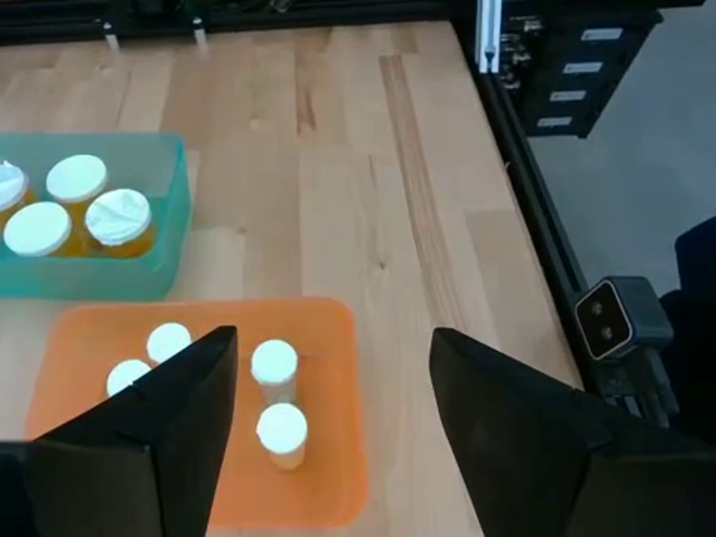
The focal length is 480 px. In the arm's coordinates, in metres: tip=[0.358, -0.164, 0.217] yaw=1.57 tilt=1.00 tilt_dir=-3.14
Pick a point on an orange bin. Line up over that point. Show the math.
Orange bin: pixel (309, 497)
Going straight down, the gripper lands at: (311, 532)
Error right in the image ≈ 0.000 m
Error up in the image ≈ 0.019 m
Image right, in the arm's axes = (cos(yaw), sin(yaw)) = (cos(1.57), sin(1.57)) = (0.001, 1.000)
Image up, in the arm's axes = (-sin(yaw), cos(yaw)) = (-1.000, 0.001)
Move = error right × image right + error up × image up = 0.000 × (0.001, 1.000) + 0.019 × (-1.000, 0.001) = (-0.019, 0.000) m
New position = tip + move = (0.358, -0.164) + (-0.019, 0.000) = (0.339, -0.164) m
Distance to move = √((-0.019)² + 0.000²) = 0.019 m
Lined up already (within 0.02 m)? 0.019 < 0.02, so yes
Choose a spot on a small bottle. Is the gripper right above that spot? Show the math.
Small bottle: pixel (121, 228)
Going straight down, the gripper lands at: (311, 532)
Error right in the image ≈ -0.127 m
Error up in the image ≈ 0.176 m
Image right, in the arm's axes = (cos(yaw), sin(yaw)) = (cos(1.57), sin(1.57)) = (0.001, 1.000)
Image up, in the arm's axes = (-sin(yaw), cos(yaw)) = (-1.000, 0.001)
Move = error right × image right + error up × image up = -0.127 × (0.001, 1.000) + 0.176 × (-1.000, 0.001) = (-0.176, -0.127) m
New position = tip + move = (0.358, -0.164) + (-0.176, -0.127) = (0.182, -0.291) m
Distance to move = √((-0.176)² + (-0.127)²) = 0.217 m
Lined up (within 0.02 m)? 0.217 ≥ 0.02, so no
